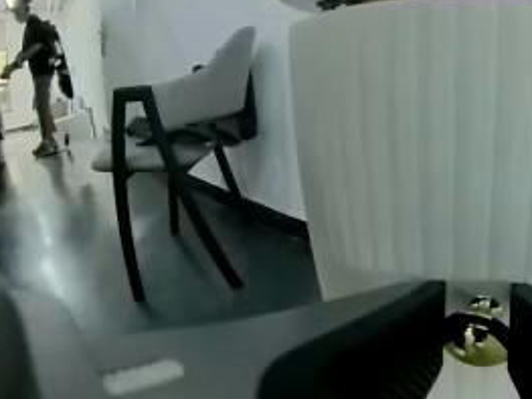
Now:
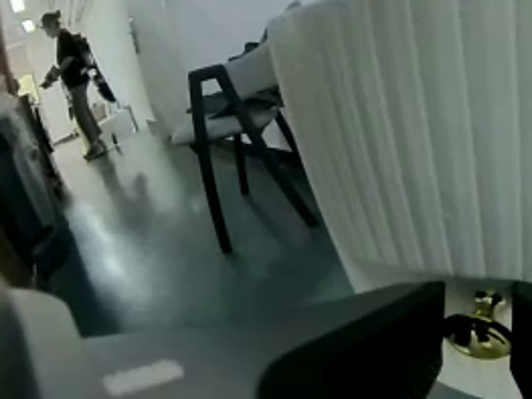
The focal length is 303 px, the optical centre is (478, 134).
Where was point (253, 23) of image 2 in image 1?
[208, 46]
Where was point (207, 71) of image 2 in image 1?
[134, 92]
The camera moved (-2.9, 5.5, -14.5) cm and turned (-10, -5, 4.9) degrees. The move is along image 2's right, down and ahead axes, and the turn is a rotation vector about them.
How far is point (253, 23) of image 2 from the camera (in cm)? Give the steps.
Same point in image 1: (208, 46)
Lens distortion: too large to triangulate
Estimated depth ~ 119.8 cm
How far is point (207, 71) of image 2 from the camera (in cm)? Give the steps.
Same point in image 1: (134, 92)
Lens distortion: too large to triangulate
Estimated depth ~ 69.6 cm
